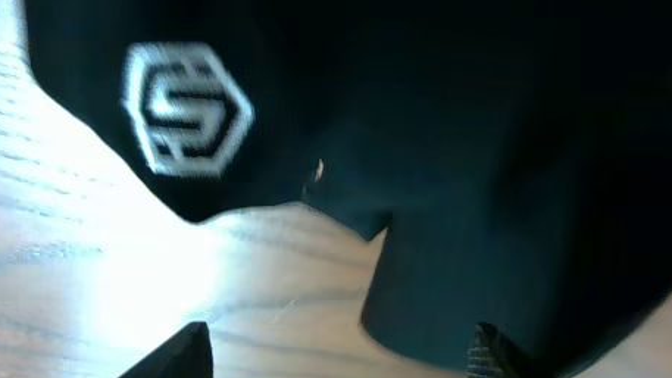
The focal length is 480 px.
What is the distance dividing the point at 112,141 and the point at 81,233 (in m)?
0.047

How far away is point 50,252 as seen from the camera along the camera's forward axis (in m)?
0.187

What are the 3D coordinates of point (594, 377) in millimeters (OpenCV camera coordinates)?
(165, 120, 301)

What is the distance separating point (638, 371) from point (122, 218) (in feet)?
1.054

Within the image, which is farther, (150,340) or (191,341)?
(150,340)

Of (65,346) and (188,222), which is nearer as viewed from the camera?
(188,222)

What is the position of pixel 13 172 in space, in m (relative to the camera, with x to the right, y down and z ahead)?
(-0.111, -0.006, 0.164)

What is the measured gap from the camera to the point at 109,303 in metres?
0.207

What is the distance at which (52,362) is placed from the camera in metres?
0.226

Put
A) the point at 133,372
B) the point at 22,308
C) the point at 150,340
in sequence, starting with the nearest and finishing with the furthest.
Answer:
the point at 133,372 < the point at 22,308 < the point at 150,340

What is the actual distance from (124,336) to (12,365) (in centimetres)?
5.6

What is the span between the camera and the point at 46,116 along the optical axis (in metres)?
0.154

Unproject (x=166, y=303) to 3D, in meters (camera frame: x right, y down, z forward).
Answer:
(-0.075, 0.051, 0.212)

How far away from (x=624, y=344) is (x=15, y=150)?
1.061 feet

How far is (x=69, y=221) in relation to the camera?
0.587ft

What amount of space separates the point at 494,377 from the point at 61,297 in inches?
7.40

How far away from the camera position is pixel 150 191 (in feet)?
0.567

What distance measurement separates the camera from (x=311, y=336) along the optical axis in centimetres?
23.8

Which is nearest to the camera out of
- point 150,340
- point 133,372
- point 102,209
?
point 133,372

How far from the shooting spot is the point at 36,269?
0.191 m

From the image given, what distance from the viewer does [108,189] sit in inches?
6.79

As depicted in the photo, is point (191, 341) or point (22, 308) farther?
point (22, 308)

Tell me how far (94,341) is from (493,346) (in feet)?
0.658
